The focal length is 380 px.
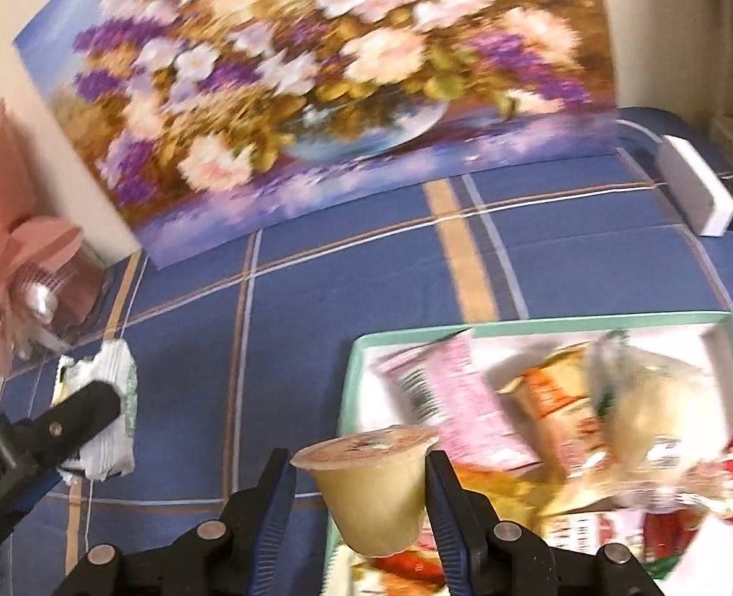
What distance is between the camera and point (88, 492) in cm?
28.0

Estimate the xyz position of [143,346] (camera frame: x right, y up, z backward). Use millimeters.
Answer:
(-252, -47, -375)

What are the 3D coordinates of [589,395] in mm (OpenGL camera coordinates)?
(125, -49, -179)

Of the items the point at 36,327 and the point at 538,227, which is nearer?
the point at 538,227

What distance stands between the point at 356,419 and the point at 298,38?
0.327 metres

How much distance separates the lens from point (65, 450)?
94 millimetres

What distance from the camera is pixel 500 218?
33.0 centimetres

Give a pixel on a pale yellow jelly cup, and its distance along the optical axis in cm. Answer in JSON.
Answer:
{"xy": [379, 504], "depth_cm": 9.4}

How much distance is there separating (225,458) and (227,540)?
0.226m

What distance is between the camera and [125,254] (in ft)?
1.693

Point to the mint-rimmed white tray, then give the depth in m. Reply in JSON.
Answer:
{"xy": [534, 323], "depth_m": 0.230}

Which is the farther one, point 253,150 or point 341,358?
point 253,150

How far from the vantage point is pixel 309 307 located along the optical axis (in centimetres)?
33.1

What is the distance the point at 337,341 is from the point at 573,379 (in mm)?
181

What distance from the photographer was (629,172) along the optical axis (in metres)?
0.326

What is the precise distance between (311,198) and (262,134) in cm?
8.9

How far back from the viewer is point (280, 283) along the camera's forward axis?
36.1 cm

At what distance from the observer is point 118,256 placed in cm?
51.5

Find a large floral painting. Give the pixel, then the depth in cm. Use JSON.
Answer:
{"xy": [336, 77], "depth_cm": 31.4}

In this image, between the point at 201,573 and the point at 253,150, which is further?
the point at 253,150

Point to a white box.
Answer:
(701, 195)
